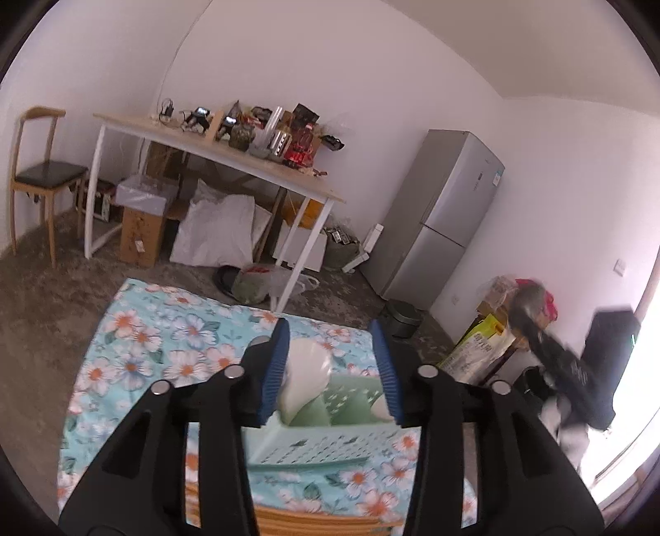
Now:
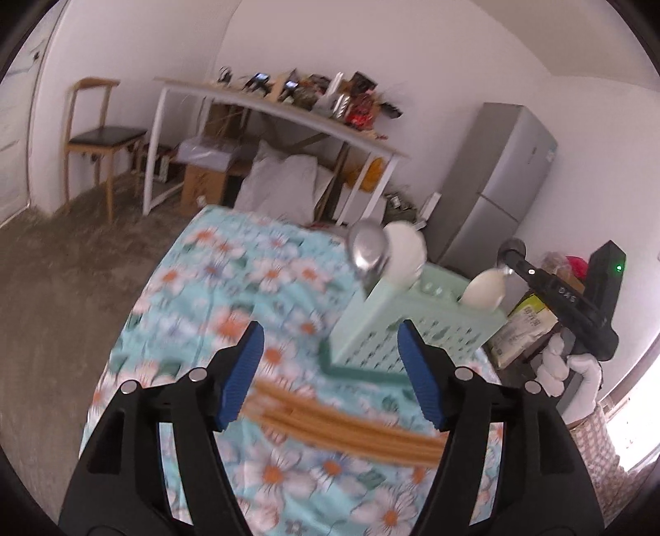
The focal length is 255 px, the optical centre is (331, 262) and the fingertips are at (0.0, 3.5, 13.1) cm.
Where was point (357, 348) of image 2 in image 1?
[267, 455]
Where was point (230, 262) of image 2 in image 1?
[148, 356]
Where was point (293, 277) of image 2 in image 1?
[209, 371]
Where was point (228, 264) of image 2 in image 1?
[146, 358]
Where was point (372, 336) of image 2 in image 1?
[278, 450]
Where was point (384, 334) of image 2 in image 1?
[289, 448]
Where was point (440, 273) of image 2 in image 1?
[350, 377]
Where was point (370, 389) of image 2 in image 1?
[291, 479]
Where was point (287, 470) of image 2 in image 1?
out of view
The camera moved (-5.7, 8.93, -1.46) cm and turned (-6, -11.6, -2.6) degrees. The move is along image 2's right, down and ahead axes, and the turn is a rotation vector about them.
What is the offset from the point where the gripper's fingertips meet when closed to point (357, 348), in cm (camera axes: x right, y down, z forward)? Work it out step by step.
Same point in image 1: (267, 455)
Lens distortion: too large to triangulate
Depth by eye ≈ 24.5 cm
Right of the camera ≈ 2.6 cm
Down from the camera ≈ 8.7 cm
From the fingertips = (right, down, depth) - fingertips = (2.6, 8.7, 24.5) - (0.0, 3.5, 13.1) = (2.6, 5.2, 11.4) cm
Between the fingers? no
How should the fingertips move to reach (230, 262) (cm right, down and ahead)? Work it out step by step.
Same point in image 1: (148, 356)
Lens distortion: too large to triangulate
Depth by eye ≈ 33.7 cm
Right of the camera ≈ -14.2 cm
Down from the camera ≈ 0.0 cm
From the fingertips = (right, down, depth) - fingertips = (-14.2, 0.0, 33.7) - (0.0, 3.5, 13.1) = (-14.2, -3.5, 20.6) cm
Between the fingers? no
